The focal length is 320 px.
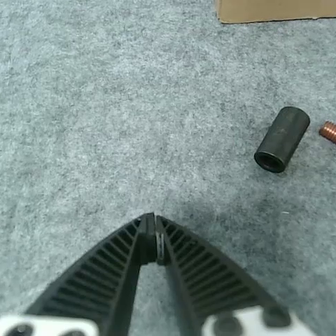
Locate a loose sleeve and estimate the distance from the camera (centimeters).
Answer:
[282, 138], 16.6 centimeters

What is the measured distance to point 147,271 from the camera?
0.157 meters

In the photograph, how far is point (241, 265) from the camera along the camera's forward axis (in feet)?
0.514

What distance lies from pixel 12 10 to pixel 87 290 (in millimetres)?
224

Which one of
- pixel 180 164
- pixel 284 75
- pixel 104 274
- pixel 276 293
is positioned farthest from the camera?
pixel 284 75

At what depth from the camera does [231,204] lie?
16.9cm

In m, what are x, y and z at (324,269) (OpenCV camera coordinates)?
(0.077, 0.050, 0.155)

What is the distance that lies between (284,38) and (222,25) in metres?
0.043

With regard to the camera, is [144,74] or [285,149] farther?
[144,74]

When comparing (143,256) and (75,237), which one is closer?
(143,256)

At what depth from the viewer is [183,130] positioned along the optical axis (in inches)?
7.39

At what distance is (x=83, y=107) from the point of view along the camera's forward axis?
19.6 centimetres

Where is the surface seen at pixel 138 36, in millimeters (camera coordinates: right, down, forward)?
(-20, -90, 218)

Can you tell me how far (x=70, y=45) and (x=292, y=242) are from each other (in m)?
0.185

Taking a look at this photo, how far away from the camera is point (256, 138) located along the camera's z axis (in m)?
0.184

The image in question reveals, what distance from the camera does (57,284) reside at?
3.52 inches

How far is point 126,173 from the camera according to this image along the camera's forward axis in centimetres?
17.8

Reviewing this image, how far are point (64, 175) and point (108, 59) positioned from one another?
85 millimetres
